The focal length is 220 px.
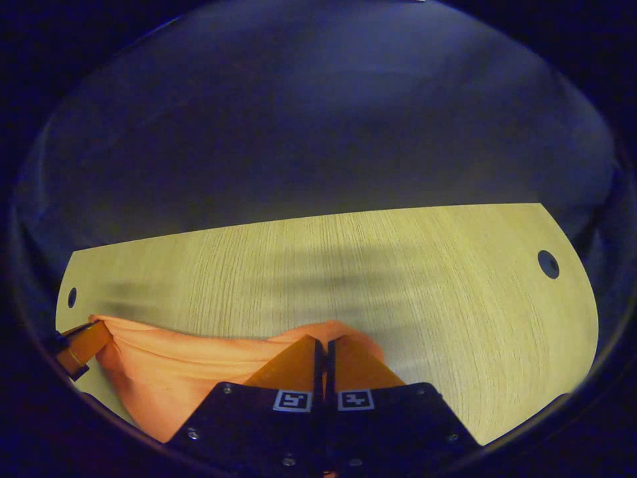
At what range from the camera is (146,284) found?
0.217 metres

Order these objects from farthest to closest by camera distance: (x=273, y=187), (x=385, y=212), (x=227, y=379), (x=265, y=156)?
(x=385, y=212) > (x=273, y=187) > (x=265, y=156) > (x=227, y=379)

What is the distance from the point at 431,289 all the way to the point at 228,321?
21.3cm

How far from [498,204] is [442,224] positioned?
163mm

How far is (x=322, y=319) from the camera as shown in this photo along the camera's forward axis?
185 mm

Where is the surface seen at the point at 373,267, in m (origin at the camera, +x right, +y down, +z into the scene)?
(0.060, 0.035, 0.222)

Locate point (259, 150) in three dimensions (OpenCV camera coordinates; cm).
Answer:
(-6.5, -11.0, 20.8)

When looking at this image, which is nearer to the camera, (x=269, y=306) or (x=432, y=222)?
(x=269, y=306)

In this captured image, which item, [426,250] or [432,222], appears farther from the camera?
[432,222]

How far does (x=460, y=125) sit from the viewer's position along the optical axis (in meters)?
0.178

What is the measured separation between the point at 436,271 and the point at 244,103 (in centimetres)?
28.5

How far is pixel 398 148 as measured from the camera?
0.213 metres

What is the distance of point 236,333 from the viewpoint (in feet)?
0.582

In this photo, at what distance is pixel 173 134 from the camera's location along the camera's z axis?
17.0cm

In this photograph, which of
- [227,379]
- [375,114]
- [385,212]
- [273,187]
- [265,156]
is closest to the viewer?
[227,379]

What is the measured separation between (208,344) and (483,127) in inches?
16.53

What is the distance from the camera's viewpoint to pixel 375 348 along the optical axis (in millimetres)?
159

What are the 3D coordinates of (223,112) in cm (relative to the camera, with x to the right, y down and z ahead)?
(-9.7, -14.6, 16.5)

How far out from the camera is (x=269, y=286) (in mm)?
215

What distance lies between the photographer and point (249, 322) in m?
0.186

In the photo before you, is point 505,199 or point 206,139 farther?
point 505,199

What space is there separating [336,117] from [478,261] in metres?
0.250

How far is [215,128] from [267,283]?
19.8 centimetres
